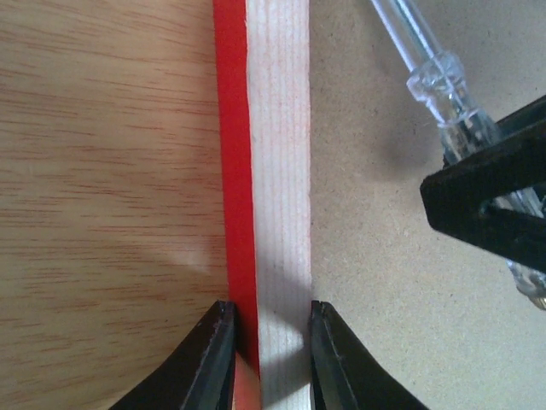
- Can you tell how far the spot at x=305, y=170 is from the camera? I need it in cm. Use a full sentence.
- The spot at x=305, y=170 lies at roughly 8.1 cm from the camera.
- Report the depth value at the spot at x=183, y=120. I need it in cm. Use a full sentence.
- Relative to the camera, the spot at x=183, y=120 sits at a depth of 8.4 cm.
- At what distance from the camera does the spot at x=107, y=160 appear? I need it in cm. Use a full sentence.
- The camera is separated from the spot at x=107, y=160 by 7.7 cm.
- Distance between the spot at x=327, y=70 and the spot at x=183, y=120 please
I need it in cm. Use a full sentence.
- Between the spot at x=327, y=70 and the spot at x=183, y=120, the distance is 4.3 cm.
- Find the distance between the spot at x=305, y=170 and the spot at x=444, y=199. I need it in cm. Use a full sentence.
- The direct distance between the spot at x=305, y=170 and the spot at x=444, y=199 works out to 3.6 cm.
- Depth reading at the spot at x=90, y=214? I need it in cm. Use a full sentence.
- The distance between the lens and the spot at x=90, y=214 is 7.7 cm.
